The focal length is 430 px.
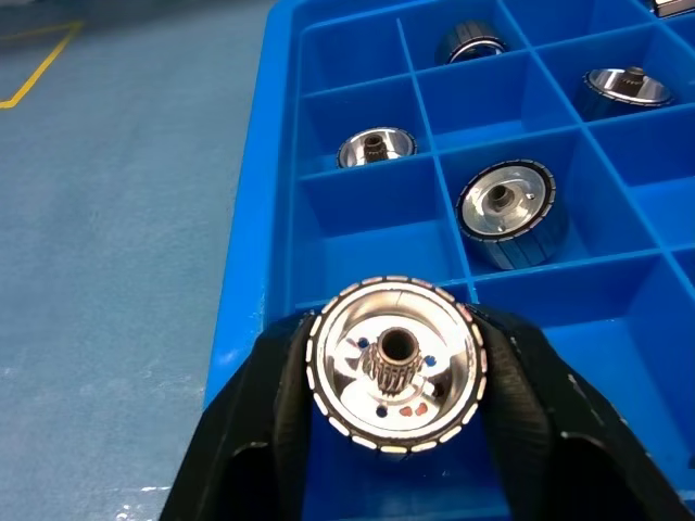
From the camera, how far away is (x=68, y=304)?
0.638ft

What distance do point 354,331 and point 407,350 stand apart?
0.045ft

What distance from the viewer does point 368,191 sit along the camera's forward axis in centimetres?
16.2

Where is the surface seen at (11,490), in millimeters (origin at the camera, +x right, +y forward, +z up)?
(-118, 147, -79)

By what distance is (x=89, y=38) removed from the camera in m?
0.39

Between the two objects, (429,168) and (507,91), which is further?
(507,91)

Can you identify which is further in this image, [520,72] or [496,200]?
[520,72]

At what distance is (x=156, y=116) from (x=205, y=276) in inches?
6.04

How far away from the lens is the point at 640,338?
12.5 centimetres

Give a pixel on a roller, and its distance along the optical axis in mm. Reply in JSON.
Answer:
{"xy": [396, 373], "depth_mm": 88}

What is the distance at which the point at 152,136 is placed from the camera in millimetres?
268

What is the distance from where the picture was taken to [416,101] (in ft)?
0.57

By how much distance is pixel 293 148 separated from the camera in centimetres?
15.7

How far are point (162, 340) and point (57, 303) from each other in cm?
6.6

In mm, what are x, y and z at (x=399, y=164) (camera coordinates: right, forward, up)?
(18, 152, 36)

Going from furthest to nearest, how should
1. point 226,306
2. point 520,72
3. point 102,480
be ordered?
point 520,72
point 102,480
point 226,306

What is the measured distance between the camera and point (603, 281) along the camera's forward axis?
0.12 meters

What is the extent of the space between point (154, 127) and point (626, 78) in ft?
0.85
